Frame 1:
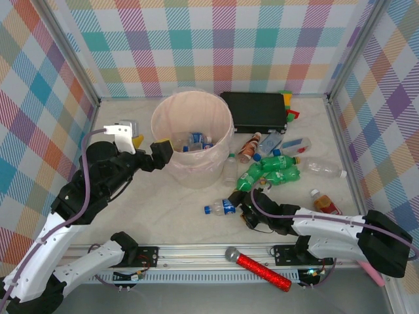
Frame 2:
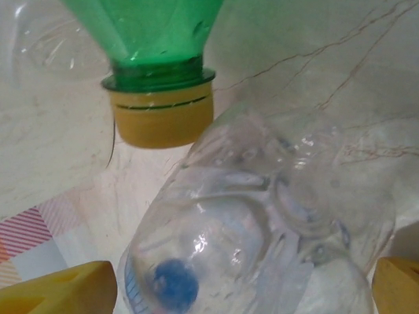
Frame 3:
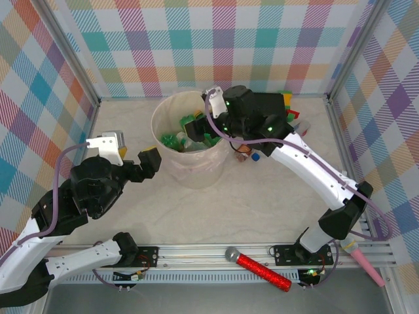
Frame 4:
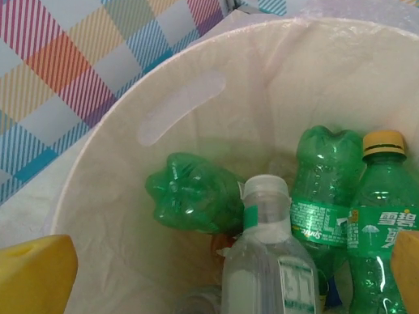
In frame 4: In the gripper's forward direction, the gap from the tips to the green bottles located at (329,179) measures 15.6 cm.
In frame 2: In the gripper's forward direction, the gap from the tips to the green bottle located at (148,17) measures 1.1 cm.
